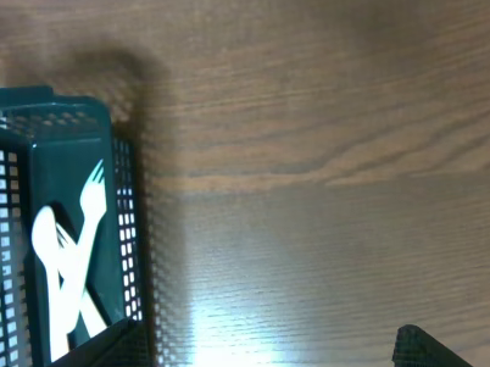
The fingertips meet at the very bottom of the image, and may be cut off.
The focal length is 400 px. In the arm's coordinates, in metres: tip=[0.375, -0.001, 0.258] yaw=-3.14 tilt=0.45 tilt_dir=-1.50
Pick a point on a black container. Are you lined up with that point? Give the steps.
Black container: at (28, 140)
Spot straight below the gripper: (278, 251)
Gap right in the image ≈ -0.227 m
Gap up in the image ≈ 0.099 m
Image right, in the arm's axes = (cos(yaw), sin(yaw)) = (cos(-3.14), sin(-3.14)) = (-1.000, -0.002)
Image up, in the arm's axes = (-sin(yaw), cos(yaw)) = (0.002, -1.000)
Move = gap right · image right + gap up · image up = -0.227 · (-1.000, -0.002) + 0.099 · (0.002, -1.000) = (0.227, -0.099) m
Target = tip + move = (0.375, -0.001) + (0.227, -0.099) = (0.602, -0.100) m
Length of the move = √(0.227² + (-0.099)²) = 0.248 m
Lined up (within 0.02 m)? 0.248 ≥ 0.02, so no
